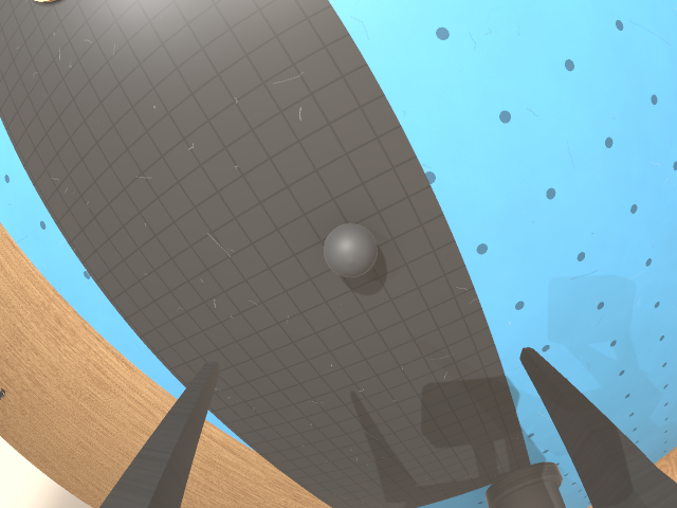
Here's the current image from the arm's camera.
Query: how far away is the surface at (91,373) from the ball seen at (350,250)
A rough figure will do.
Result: 1817 mm.
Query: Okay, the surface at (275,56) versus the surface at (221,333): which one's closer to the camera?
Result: The surface at (275,56).
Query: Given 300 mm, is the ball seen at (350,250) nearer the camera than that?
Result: Yes.
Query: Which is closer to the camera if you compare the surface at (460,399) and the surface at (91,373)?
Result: The surface at (460,399).
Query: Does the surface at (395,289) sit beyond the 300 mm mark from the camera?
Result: No.
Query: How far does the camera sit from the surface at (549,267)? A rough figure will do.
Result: 180 mm.
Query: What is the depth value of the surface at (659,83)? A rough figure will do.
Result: 126 mm.
